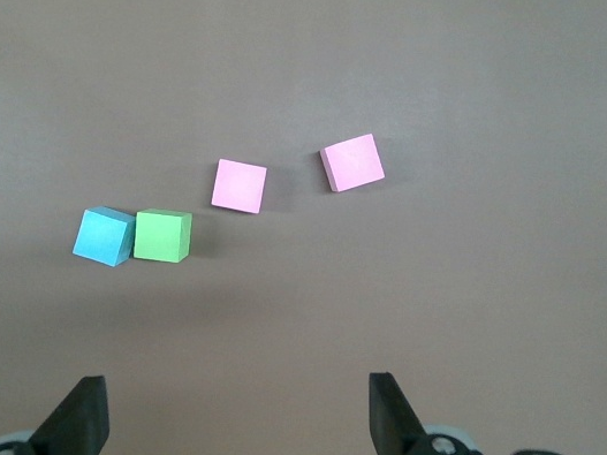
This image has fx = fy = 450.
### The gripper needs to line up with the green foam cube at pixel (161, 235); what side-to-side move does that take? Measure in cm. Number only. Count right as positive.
-12.2

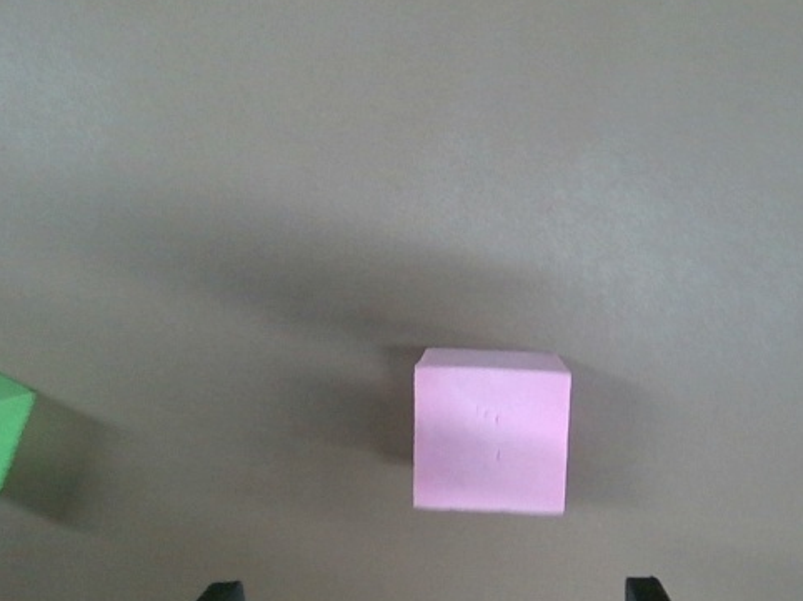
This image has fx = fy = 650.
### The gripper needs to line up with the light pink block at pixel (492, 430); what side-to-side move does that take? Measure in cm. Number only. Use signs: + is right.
1.7

